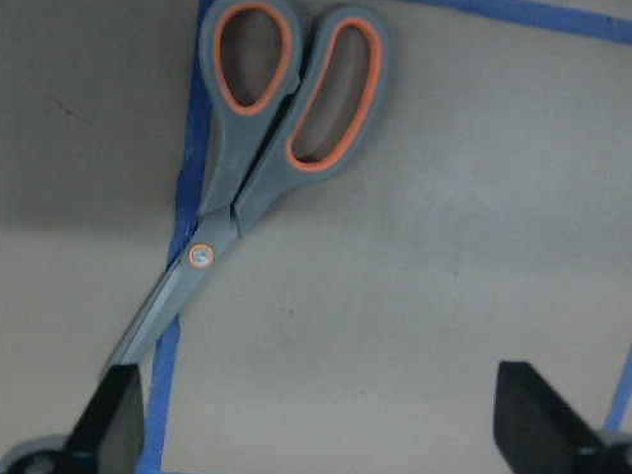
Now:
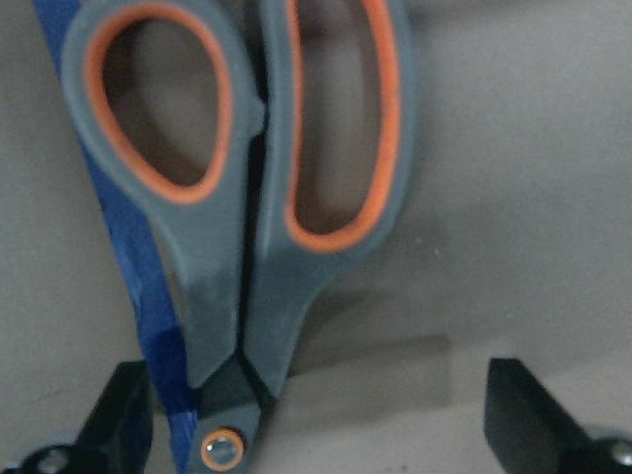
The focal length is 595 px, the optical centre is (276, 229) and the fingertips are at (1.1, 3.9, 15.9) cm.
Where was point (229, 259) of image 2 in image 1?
[248, 153]
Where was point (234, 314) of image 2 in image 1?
[238, 183]
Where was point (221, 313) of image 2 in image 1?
[233, 179]
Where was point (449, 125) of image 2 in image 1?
[389, 131]
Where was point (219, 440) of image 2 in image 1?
[201, 249]
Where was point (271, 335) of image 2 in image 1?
[253, 202]
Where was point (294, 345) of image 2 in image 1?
[263, 210]
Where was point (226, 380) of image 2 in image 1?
[219, 216]
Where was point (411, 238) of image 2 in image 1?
[345, 183]
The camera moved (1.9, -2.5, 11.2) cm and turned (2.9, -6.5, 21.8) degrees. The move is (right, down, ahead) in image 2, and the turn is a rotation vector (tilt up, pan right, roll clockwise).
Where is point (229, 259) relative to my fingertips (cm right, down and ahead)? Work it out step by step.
In image 1: (248, 153)
Lens distortion: small
Corrected for the turn = (248, 153) rotated by (-2.9, 6.5, -21.8) degrees = (294, 186)
Parallax in y = 186 − 259 = -73 px
Pixels from centre = 186 − 229 = -43 px
Depth = (focal length × move down − pixels from centre × move ahead) ÷ parallax = (595 × (-2.5) − (-43) × 11.2) ÷ (-73) = (-1487.5 − (-481.6)) ÷ (-73) = -1005.9 ÷ (-73) = 13.8 cm
Right of the camera = (x − centre x) × depth ÷ focal length = (229 − 276) × 13.8 ÷ 595 = -1.1 cm
Down from the camera = (y − centre y) × depth ÷ focal length = (259 − 229) × 13.8 ÷ 595 = 0.7 cm
From the fingertips = (right, down, depth) − fingertips = (-1.1, 0.7, 13.8) − (1.1, 3.9, 15.9) = (-2.2, -3.2, -2.1) cm
Would the fingertips close on that exact spot? no
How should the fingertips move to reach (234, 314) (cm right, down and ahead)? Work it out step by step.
In image 1: (238, 183)
Lens distortion: small
Corrected for the turn = (238, 183) rotated by (-2.9, 6.5, -21.8) degrees = (295, 217)
Parallax in y = 217 − 314 = -97 px
Pixels from centre = 217 − 229 = -12 px
Depth = (focal length × move down − pixels from centre × move ahead) ÷ parallax = (595 × (-2.5) − (-12) × 11.2) ÷ (-97) = (-1487.5 − (-134.4)) ÷ (-97) = -1353.1 ÷ (-97) = 13.9 cm
Right of the camera = (x − centre x) × depth ÷ focal length = (234 − 276) × 13.9 ÷ 595 = -1.0 cm
Down from the camera = (y − centre y) × depth ÷ focal length = (314 − 229) × 13.9 ÷ 595 = 2.0 cm
From the fingertips = (right, down, depth) − fingertips = (-1.0, 2.0, 13.9) − (1.1, 3.9, 15.9) = (-2.1, -1.9, -2.0) cm
Would the fingertips close on that exact spot? no
